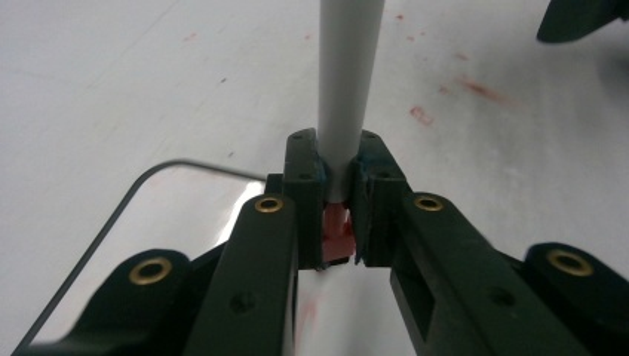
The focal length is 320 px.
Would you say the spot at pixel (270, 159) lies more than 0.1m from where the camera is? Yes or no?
yes
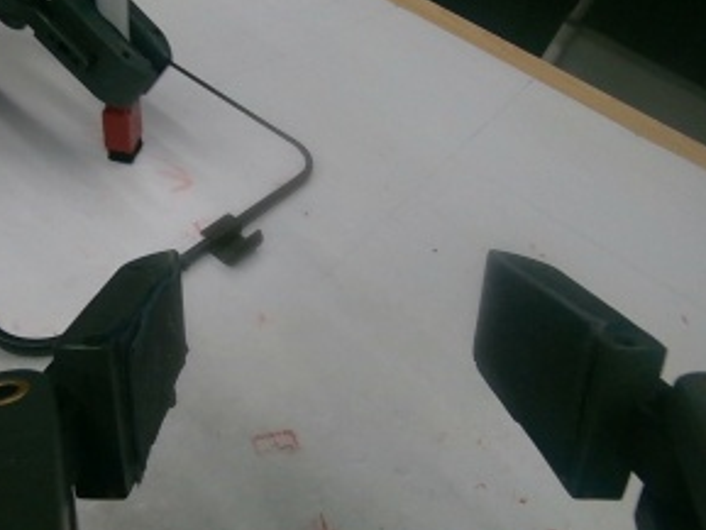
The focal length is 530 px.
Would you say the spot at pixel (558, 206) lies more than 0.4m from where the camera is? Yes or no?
no
